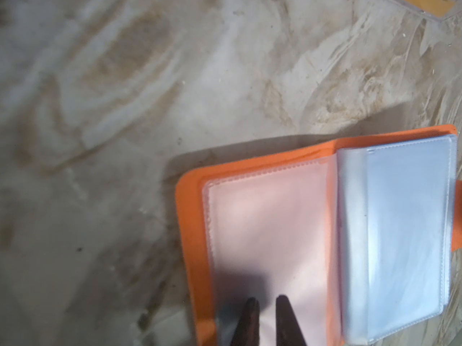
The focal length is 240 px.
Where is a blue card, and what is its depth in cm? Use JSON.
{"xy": [408, 227], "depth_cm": 12.8}
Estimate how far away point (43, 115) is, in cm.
6.0
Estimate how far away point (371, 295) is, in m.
0.12
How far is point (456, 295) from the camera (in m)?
0.23
